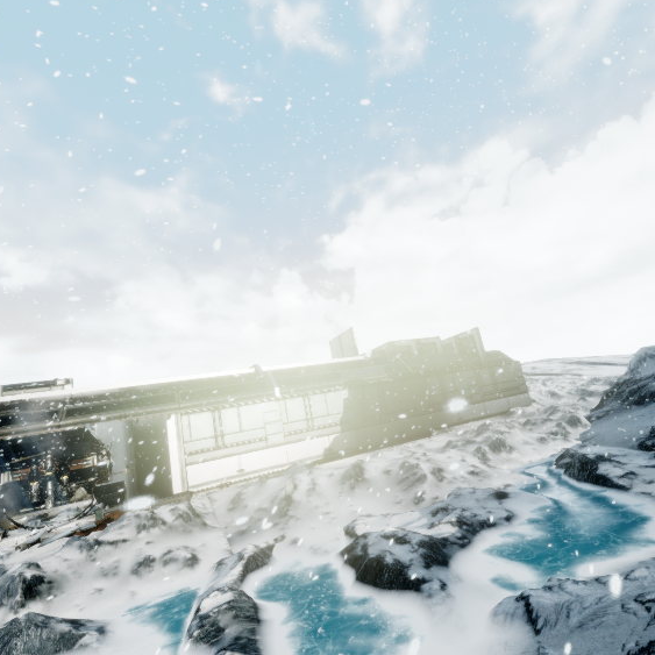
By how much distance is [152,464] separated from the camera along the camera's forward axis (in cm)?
1266

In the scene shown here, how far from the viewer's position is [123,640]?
5.67m

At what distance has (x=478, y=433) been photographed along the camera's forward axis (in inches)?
556

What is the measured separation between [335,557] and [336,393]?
8.86 metres

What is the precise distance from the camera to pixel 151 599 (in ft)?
23.1

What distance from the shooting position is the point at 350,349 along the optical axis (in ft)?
79.2

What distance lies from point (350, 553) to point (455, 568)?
198cm

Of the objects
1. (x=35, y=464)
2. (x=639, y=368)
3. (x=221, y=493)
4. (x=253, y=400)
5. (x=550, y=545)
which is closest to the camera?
(x=550, y=545)

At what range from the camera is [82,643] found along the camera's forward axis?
561cm

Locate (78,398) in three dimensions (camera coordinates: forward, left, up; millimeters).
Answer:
(14441, 9469, -2797)

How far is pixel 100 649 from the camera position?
5.47 m

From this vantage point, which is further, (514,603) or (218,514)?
(218,514)

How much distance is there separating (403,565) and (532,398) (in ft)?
67.1

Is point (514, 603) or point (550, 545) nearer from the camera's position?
point (514, 603)

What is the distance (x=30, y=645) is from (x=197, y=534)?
3963 mm

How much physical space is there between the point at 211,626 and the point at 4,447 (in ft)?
56.6

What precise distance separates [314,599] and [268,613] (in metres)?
0.94

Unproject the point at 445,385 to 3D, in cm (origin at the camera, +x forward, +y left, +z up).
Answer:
(1835, -592, -301)

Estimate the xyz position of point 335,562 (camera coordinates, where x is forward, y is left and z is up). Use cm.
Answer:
(707, -17, -461)

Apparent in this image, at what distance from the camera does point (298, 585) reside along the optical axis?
6.71 metres

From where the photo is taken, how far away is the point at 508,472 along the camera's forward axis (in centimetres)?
1056

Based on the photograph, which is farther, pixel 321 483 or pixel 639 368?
pixel 639 368

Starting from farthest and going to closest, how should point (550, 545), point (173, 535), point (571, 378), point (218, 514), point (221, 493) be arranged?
point (571, 378) → point (221, 493) → point (218, 514) → point (173, 535) → point (550, 545)
